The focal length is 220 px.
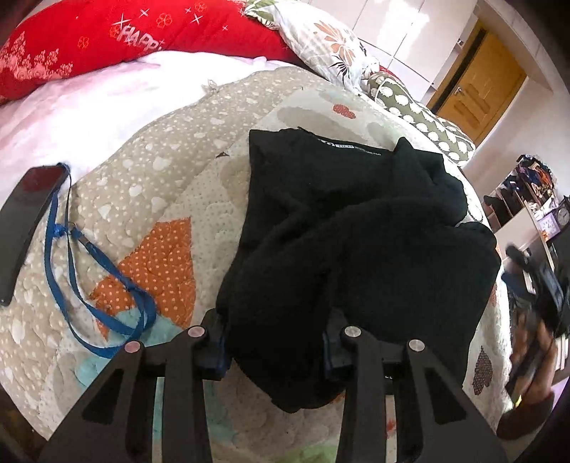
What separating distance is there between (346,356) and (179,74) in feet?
1.571

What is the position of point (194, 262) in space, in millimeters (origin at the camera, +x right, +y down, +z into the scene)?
(-53, 19, 139)

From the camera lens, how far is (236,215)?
6.66 inches

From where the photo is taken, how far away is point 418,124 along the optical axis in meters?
0.494

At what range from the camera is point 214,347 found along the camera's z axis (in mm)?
75

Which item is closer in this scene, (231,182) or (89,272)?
(89,272)

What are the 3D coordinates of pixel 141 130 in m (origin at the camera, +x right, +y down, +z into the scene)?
(-0.146, -0.113, 0.191)

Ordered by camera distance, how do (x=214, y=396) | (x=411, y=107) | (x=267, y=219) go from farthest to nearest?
(x=411, y=107) > (x=267, y=219) > (x=214, y=396)

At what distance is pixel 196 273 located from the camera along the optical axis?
135 millimetres

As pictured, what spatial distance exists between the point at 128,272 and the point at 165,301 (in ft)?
0.108

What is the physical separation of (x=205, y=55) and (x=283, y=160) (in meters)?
0.404

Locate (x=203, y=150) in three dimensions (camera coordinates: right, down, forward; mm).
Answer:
(-69, -81, 198)

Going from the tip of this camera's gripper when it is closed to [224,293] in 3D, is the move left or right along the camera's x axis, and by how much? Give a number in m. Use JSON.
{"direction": "left", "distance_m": 0.028}

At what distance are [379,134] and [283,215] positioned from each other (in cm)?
31.9

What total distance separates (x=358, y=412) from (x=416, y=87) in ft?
7.630

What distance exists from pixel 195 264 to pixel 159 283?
2.8 centimetres

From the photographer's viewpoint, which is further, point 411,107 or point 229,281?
point 411,107

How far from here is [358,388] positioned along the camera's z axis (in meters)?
0.048

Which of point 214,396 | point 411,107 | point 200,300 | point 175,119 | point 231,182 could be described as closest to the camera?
point 214,396

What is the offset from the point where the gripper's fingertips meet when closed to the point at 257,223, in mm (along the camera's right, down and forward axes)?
(-12, -42, 34)

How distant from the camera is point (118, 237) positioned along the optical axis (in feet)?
0.423

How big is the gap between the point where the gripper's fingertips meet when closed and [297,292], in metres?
0.029

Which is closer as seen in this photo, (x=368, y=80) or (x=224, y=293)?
(x=224, y=293)

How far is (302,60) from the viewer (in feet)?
1.524

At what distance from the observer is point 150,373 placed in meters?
0.060

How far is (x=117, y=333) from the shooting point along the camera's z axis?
0.093m

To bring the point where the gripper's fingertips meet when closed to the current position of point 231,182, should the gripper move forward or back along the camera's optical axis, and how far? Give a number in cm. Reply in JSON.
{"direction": "forward", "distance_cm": 5.5}
